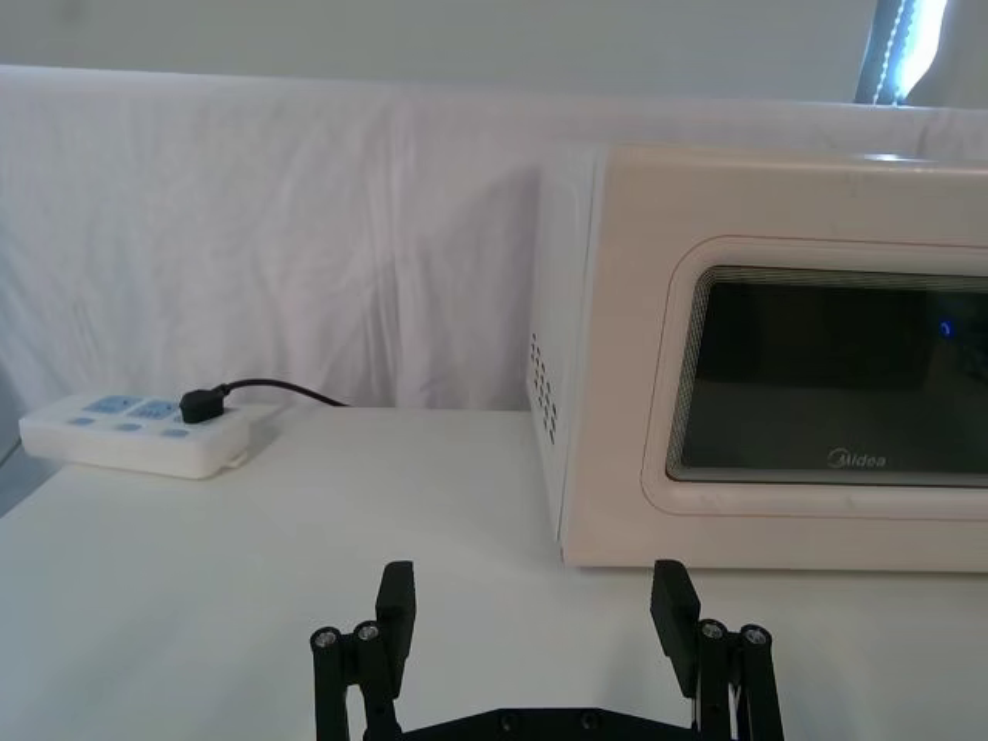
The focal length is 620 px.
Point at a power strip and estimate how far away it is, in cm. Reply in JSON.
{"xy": [135, 436], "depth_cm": 46.7}
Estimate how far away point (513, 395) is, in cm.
67.4
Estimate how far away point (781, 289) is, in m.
0.317
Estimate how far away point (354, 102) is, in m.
0.585
